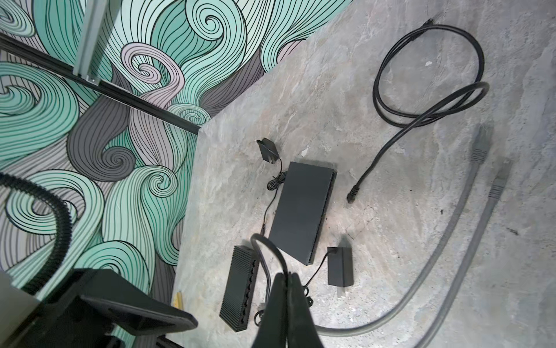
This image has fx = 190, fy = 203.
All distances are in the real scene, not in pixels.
Kindly provide the distance between the spot at [427, 108] and the spot at [317, 64]. A rough figure will do.

27 cm

The spot at [279, 322] — depth? A rough figure will do.

6 cm

For this photo, is the spot at [417, 65] or the spot at [227, 47] closer to the camera?

the spot at [417, 65]

